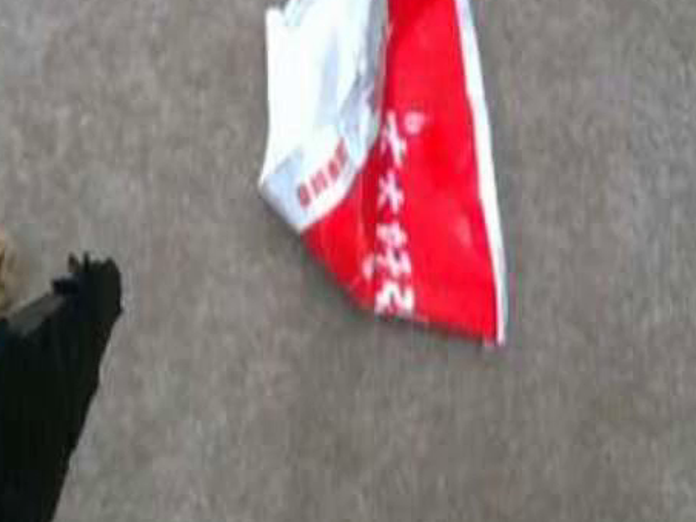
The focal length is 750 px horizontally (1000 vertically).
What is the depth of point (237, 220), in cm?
31.4
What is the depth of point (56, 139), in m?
0.321
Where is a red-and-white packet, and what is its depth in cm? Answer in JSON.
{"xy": [376, 171], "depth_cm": 28.8}
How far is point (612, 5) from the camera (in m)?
0.379
